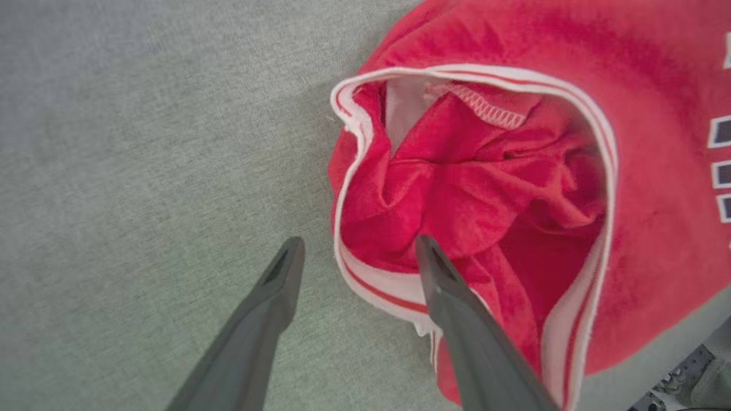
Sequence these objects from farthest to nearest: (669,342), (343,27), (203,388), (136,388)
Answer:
(669,342)
(343,27)
(136,388)
(203,388)

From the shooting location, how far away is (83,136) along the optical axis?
128 mm

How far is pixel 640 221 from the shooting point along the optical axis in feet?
0.381

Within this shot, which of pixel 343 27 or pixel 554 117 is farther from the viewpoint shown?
pixel 343 27

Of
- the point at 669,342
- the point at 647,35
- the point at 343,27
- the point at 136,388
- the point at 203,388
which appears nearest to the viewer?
the point at 203,388

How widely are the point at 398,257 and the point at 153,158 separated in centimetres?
12.5

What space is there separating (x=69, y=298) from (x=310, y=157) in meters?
0.129

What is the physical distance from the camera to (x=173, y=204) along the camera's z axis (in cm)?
13.2

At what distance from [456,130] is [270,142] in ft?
0.294

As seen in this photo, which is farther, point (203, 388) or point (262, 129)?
point (262, 129)

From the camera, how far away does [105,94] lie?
0.131 metres

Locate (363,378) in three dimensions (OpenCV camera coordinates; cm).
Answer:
(-0.1, 8.5, 14.8)

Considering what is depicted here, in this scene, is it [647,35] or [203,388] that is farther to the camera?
[647,35]

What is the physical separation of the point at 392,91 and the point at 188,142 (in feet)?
0.333

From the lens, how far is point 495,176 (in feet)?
0.356

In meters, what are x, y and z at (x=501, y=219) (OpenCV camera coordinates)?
(0.054, 0.001, 0.112)

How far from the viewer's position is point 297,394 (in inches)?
5.53

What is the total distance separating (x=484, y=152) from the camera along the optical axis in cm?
11.4

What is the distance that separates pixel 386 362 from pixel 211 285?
99 mm

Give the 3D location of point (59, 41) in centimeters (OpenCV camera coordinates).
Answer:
(-15.5, -8.9, 13.0)

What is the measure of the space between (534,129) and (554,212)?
1.32 inches

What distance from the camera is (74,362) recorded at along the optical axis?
12.1 cm

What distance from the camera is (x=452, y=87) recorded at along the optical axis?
0.373 ft
